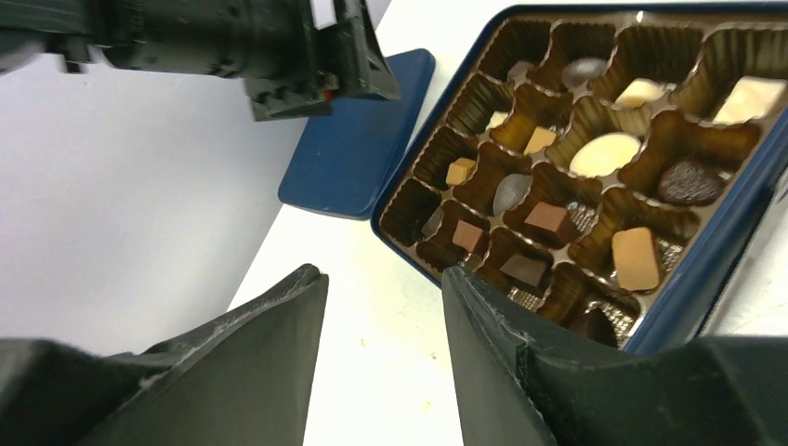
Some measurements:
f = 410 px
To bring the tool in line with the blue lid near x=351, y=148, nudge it left.
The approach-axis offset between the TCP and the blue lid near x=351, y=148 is 25.7 cm.
